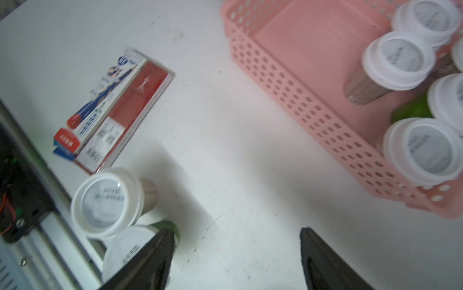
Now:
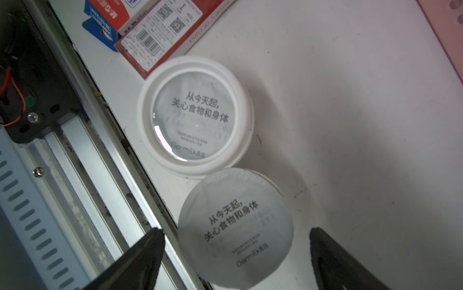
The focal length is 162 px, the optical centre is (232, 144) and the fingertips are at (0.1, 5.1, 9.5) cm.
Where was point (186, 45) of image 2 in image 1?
[118, 149]
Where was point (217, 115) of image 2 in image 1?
[119, 198]
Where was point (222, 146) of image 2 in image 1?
[120, 215]
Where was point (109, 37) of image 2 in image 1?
[69, 156]
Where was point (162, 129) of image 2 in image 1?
[90, 214]
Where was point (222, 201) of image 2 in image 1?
[128, 248]
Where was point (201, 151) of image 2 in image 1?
[113, 220]
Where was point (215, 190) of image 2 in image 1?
[122, 242]
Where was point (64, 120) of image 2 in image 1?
[42, 218]
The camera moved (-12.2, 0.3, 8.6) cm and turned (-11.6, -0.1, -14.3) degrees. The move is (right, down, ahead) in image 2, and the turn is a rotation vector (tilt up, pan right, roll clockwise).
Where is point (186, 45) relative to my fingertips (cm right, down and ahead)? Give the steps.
Match in image 1: (118, 149)
Lens distortion: small
Without the rotation = (118, 149) rotated by (11.6, 0.1, 14.3) degrees = (121, 87)
Disparity in x = 121 - 186 = -65 px
Pixels from centre = 121 - 232 = -111 px
Depth = (focal length * move right - pixels from centre * move ahead) / disparity = (162 * (-12.2) - (-111) * 8.6) / (-65) = (-1976.4 - (-954.6)) / (-65) = -1021.8 / (-65) = 15.7 cm
Right of the camera ~ -4.4 cm
Down from the camera ~ -8.9 cm
Offset = (right, down, depth) - fingertips = (-4.4, -8.9, 15.7) - (0.1, 5.1, 9.5) = (-4.5, -14.0, 6.2) cm
Between the fingers? no
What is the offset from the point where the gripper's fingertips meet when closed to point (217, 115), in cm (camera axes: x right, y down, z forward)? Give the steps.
Match in image 1: (119, 198)
Lens distortion: small
Without the rotation = (119, 198) rotated by (11.6, 0.1, 14.3) degrees = (117, 136)
Disparity in x = 117 - 217 = -100 px
Pixels from centre = 117 - 232 = -115 px
Depth = (focal length * move right - pixels from centre * move ahead) / disparity = (162 * (-12.2) - (-115) * 8.6) / (-100) = (-1976.4 - (-989)) / (-100) = -987.4 / (-100) = 9.9 cm
Right of the camera ~ -0.9 cm
Down from the camera ~ -1.6 cm
Offset = (right, down, depth) - fingertips = (-0.9, -1.6, 9.9) - (0.1, 5.1, 9.5) = (-1.0, -6.7, 0.4) cm
Between the fingers? no
